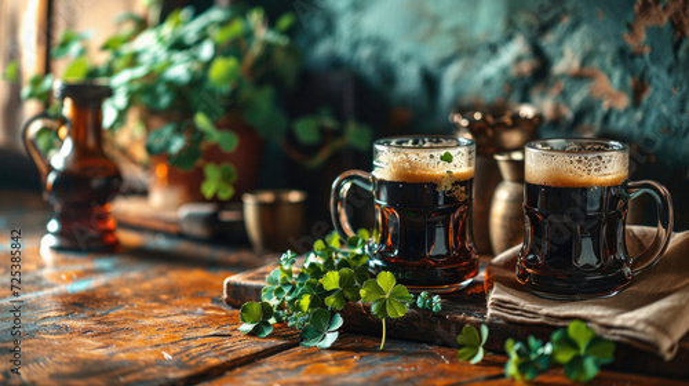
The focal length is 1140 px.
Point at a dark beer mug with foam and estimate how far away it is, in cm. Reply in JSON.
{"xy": [583, 219], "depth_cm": 103.3}
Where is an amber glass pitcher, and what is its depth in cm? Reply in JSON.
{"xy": [77, 170], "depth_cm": 134.7}
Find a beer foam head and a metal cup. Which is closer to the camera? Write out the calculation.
Beer foam head: at (576, 163), depth ≈ 102.5 cm
Metal cup: at (273, 218), depth ≈ 134.1 cm
Compare the depths: 102.5 < 134.1
Closer to the camera: beer foam head
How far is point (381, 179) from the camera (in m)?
1.094
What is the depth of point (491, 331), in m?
1.027
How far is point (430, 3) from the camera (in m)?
1.408
